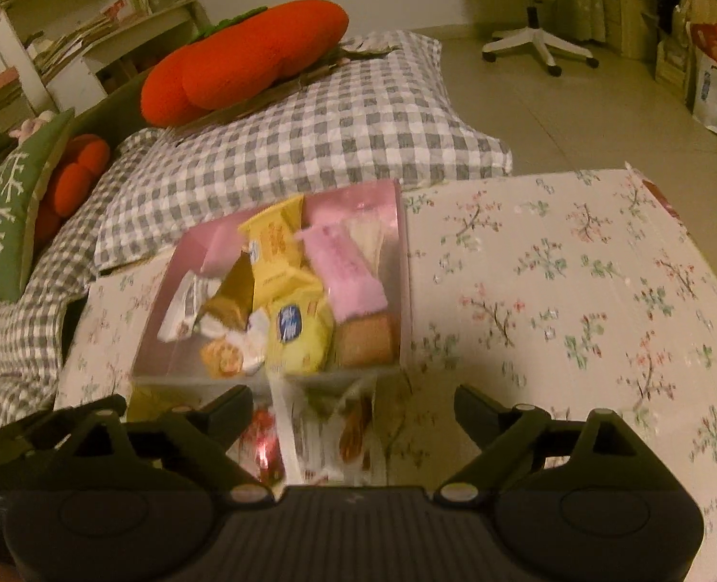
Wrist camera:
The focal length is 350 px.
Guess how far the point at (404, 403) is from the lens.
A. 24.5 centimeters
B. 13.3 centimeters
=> A
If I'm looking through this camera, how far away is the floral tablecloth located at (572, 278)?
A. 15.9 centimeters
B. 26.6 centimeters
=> B
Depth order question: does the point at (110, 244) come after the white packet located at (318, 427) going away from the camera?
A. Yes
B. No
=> A
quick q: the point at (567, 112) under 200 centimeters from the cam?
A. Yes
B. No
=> A
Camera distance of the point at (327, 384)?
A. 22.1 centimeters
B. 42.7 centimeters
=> A
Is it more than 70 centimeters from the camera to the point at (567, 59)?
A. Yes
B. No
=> A
